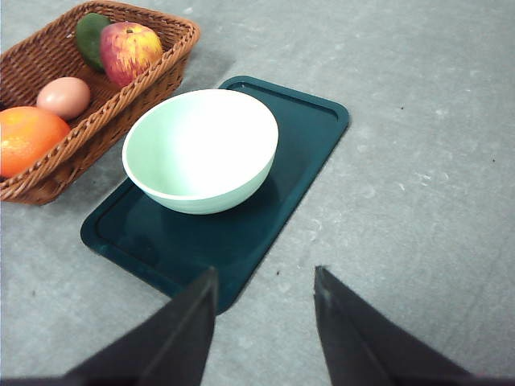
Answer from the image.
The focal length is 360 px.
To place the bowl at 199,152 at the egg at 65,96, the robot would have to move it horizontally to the left in the image.
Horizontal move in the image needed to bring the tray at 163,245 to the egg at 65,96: left.
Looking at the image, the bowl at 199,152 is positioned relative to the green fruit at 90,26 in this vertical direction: down.
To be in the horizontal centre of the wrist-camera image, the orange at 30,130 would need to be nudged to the right.
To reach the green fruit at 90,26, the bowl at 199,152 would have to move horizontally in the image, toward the left.
